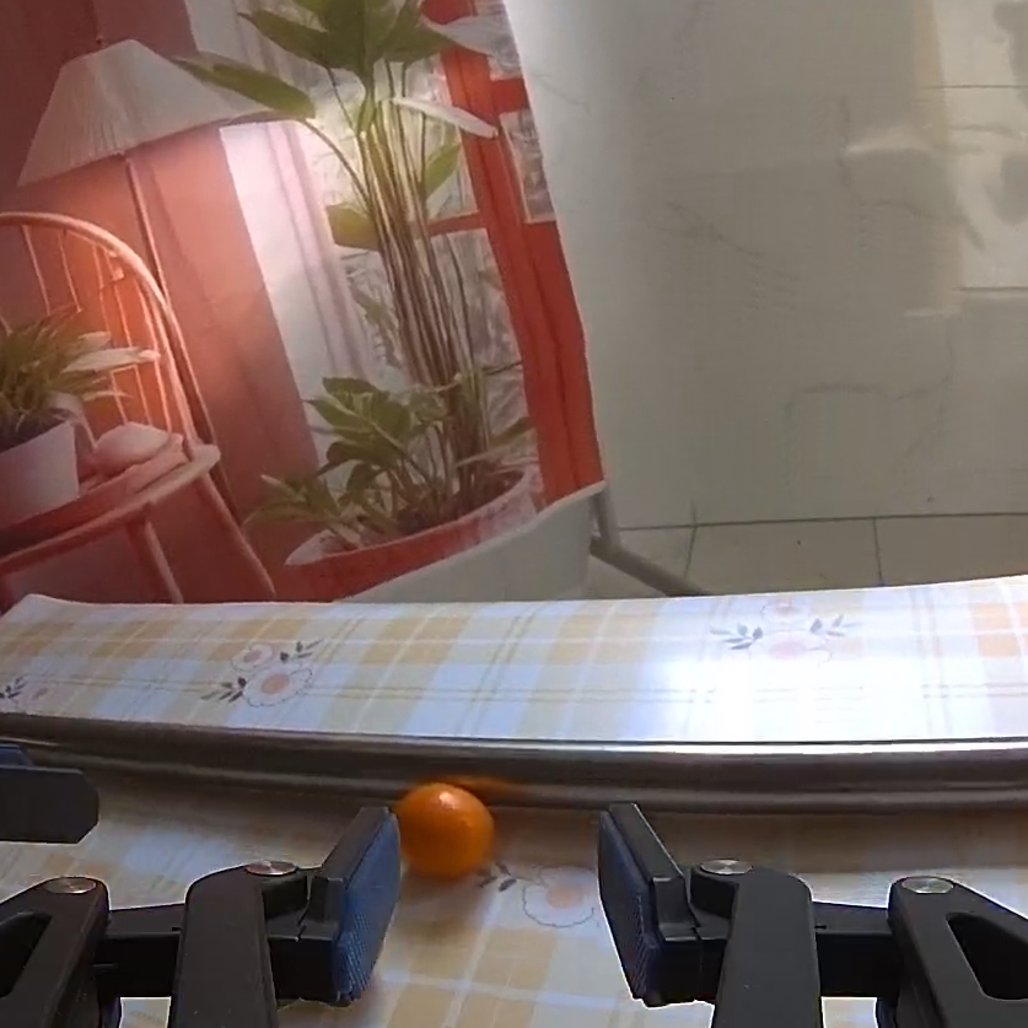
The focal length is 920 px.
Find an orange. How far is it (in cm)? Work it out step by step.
Pixel: (446, 825)
Opposite edges: (443, 782), (443, 878)
Apparent span = 878 − 782 = 96 px
Actual span ≈ 3.6 cm
Distance from the camera = focal length × actual span / apparent span = 920 × 3.6 / 96 = 34.5 cm
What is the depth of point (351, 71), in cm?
89.9
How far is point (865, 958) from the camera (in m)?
0.084
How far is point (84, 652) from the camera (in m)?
0.574
